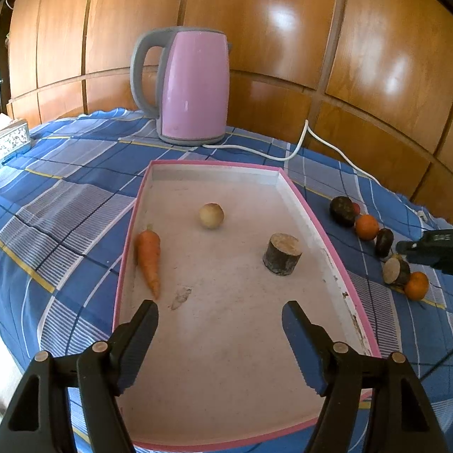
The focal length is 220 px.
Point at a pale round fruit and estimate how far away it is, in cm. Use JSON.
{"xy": [212, 216], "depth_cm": 22.0}
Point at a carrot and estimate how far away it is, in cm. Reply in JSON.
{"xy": [147, 245], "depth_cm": 18.1}
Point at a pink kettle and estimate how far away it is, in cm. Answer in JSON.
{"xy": [192, 77], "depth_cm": 29.7}
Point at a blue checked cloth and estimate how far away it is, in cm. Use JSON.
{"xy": [41, 227], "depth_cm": 20.3}
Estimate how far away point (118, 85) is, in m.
0.51
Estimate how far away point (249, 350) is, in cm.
14.9
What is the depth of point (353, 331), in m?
0.15
